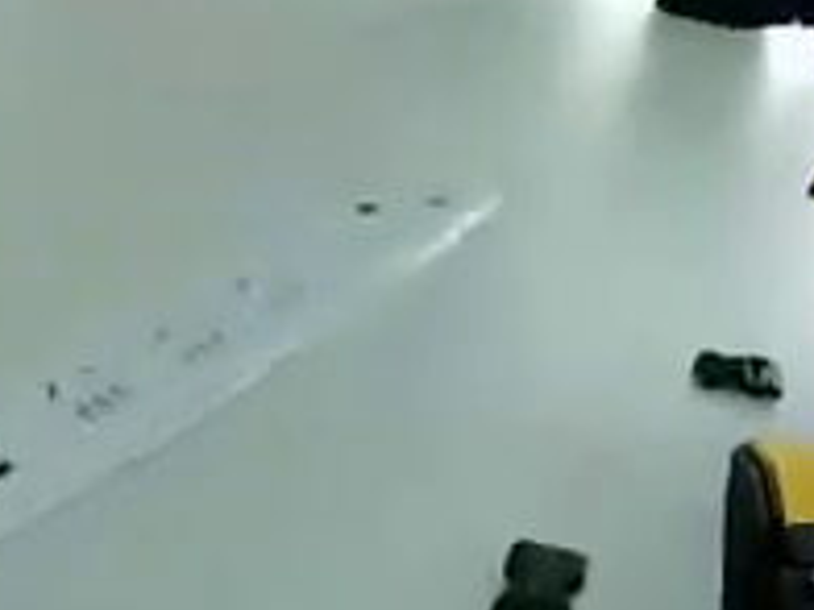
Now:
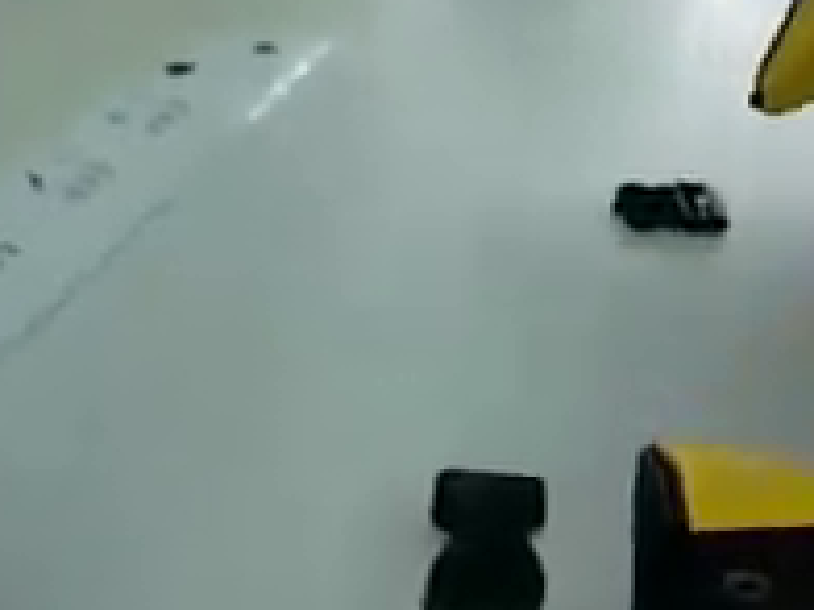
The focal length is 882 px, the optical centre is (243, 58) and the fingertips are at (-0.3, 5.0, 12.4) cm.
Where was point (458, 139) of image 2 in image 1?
[584, 293]
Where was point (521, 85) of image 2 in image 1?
[647, 252]
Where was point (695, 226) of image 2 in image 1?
[756, 391]
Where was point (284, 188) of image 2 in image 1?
[404, 347]
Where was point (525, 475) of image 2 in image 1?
[575, 550]
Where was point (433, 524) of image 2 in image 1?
[504, 581]
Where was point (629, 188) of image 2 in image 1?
[708, 355]
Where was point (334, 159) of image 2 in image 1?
[457, 317]
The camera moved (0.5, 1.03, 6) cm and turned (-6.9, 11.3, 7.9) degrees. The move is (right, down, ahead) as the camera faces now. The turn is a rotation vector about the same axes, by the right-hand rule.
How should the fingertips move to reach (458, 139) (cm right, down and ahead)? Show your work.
Match in image 1: (584, 293)
Lens distortion: too large to triangulate
Depth ≈ 26.1 cm
Right of the camera = (x − centre x) × depth ÷ focal length = (458 − 243) × 26.1 ÷ 882 = 6.4 cm
Down from the camera = (y − centre y) × depth ÷ focal length = (139 − 58) × 26.1 ÷ 882 = 2.4 cm
Offset = (right, down, depth) − fingertips = (6.4, 2.4, 26.1) − (-0.3, 5.0, 12.4) = (6.7, -2.6, 13.7) cm
Between the fingers? no
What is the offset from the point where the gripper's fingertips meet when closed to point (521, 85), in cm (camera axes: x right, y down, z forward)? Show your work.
Match in image 1: (647, 252)
Lens distortion: too large to triangulate
Depth ≈ 29.3 cm
Right of the camera ≈ 9.6 cm
Down from the camera ≈ 0.9 cm
Offset = (right, down, depth) − fingertips = (9.6, 0.9, 29.3) − (-0.3, 5.0, 12.4) = (9.9, -4.1, 16.9) cm
Between the fingers? no
